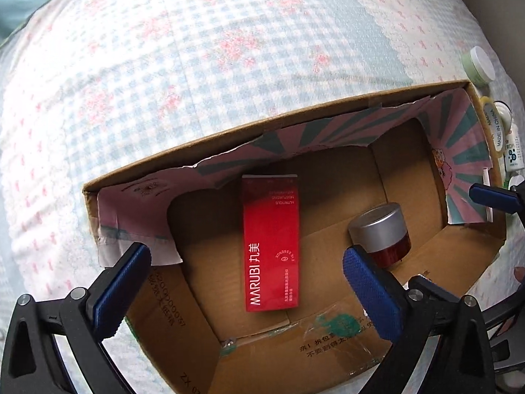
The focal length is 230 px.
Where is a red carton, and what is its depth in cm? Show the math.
Position in the image: (272, 243)
Opposite edges: (243, 243), (300, 242)
Size in the image = √((300 - 243)² + (243 - 242)²) = 57 px
Physical size ≈ 4.1 cm
Depth = focal length × physical size / size in the image = 230 × 4.1 / 57 = 16.5 cm
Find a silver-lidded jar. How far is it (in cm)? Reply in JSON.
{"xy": [381, 232], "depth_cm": 15.8}
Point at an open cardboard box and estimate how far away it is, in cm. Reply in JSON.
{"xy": [181, 358], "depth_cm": 11.7}
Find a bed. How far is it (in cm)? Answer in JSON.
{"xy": [174, 76], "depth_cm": 20.9}
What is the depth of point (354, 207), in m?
0.202
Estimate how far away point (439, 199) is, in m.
0.203
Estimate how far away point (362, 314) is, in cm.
14.9
